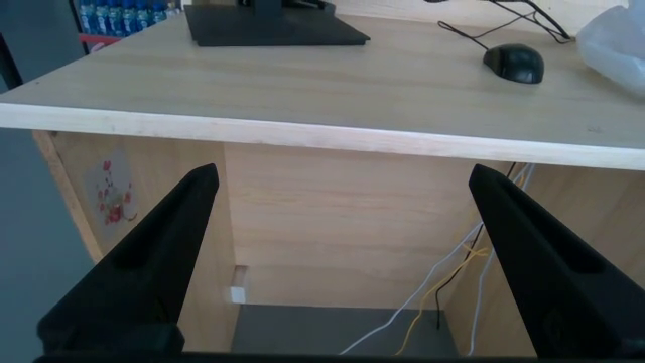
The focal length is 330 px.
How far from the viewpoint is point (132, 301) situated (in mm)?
71

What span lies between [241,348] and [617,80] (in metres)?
1.087

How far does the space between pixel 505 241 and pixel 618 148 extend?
191mm

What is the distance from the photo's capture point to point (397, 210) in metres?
0.889

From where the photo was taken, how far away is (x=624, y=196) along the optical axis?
21.90 inches

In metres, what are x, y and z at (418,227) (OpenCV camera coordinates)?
(0.290, 0.116, 0.925)

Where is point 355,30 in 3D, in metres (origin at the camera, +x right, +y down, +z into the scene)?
(0.054, -0.215, 0.449)

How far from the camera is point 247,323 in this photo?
1082mm

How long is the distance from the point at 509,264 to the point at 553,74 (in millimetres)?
402

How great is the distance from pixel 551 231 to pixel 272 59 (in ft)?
0.973

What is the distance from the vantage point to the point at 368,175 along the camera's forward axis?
2.690 feet

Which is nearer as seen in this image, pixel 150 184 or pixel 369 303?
pixel 150 184

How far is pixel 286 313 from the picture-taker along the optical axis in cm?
110.9

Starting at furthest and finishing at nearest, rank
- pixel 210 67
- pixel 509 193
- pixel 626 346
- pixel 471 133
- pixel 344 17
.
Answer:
pixel 344 17, pixel 210 67, pixel 471 133, pixel 509 193, pixel 626 346

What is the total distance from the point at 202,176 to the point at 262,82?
174 mm

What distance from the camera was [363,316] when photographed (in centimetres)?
111.5

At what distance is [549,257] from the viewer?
84 millimetres

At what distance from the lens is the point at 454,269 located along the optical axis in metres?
1.018

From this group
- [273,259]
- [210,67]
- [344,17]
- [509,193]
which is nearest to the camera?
[509,193]

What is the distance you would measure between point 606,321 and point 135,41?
1.359 ft

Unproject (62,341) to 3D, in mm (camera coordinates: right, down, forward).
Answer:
(-48, 30, 62)

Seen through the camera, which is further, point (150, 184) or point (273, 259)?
point (273, 259)

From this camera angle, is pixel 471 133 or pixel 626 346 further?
pixel 471 133
